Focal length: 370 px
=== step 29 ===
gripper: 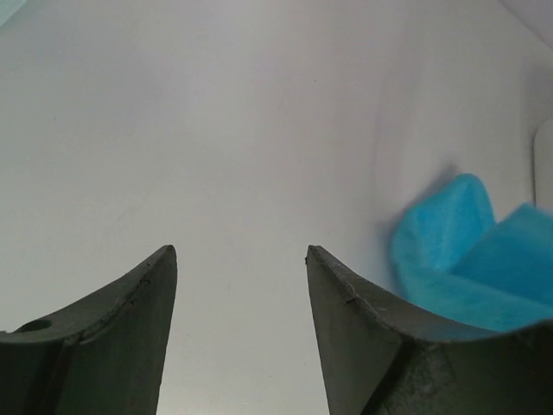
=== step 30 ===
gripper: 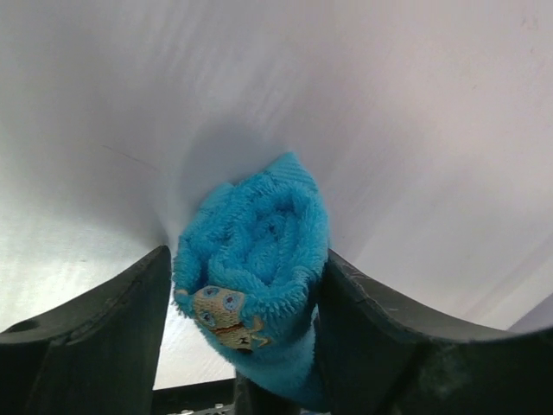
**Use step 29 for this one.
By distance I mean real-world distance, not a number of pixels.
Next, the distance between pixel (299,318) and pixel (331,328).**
24.9 centimeters

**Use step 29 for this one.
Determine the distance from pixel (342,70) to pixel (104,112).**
26.0 centimeters

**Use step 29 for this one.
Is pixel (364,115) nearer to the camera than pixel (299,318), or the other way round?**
pixel (299,318)

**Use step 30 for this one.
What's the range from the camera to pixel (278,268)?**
12.2 centimeters

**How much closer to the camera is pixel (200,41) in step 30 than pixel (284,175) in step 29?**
25.2 centimeters

